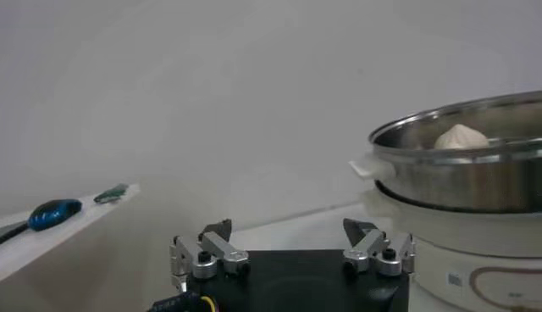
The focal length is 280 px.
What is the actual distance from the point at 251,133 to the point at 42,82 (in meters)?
0.513

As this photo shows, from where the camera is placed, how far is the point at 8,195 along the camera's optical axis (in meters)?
0.732

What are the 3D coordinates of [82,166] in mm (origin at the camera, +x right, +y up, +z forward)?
(-493, -21, 711)

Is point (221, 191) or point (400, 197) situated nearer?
point (400, 197)

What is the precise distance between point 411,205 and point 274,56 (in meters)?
0.459

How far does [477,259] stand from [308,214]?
0.444 metres

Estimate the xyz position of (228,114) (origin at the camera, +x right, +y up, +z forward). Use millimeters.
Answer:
(-111, 107, 683)

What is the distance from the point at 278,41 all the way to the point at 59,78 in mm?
528

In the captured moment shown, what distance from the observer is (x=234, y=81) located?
0.665 m

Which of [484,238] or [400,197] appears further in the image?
[400,197]

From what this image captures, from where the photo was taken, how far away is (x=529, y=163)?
0.841 ft

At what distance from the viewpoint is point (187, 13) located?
2.060 ft

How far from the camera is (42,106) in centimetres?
67.3

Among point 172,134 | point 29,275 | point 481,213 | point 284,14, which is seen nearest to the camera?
point 481,213

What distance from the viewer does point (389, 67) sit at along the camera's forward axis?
0.660m

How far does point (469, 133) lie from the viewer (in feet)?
1.417

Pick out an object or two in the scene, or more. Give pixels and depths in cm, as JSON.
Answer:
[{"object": "steamer", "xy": [474, 169], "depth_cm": 28.0}]

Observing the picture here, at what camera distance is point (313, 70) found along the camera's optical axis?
66.1 centimetres
